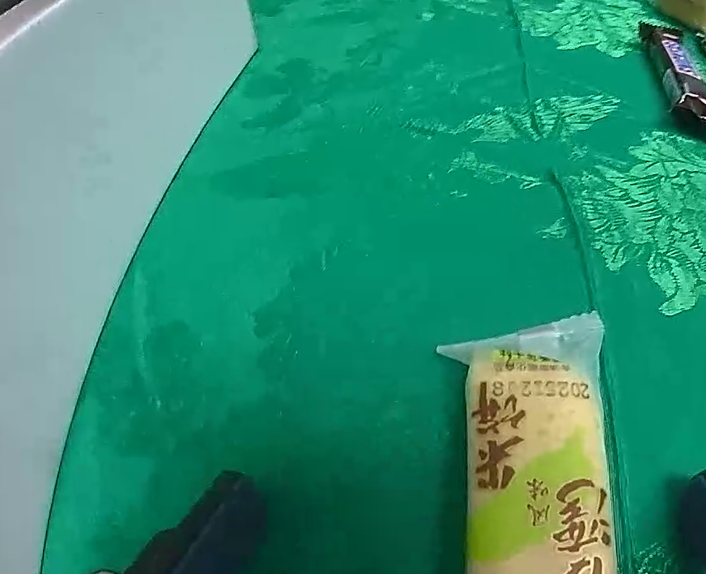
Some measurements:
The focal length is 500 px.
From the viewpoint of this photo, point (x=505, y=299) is 14.2 centimetres away.
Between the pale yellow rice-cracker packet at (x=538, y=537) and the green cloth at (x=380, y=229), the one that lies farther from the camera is the green cloth.
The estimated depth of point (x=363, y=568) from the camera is 10.2 centimetres.
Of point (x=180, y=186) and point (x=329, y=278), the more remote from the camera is point (x=180, y=186).
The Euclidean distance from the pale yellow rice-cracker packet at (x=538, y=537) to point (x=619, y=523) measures 2.7 centimetres.
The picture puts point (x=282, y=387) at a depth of 13.8 centimetres.
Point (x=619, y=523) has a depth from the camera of 9.3 centimetres.
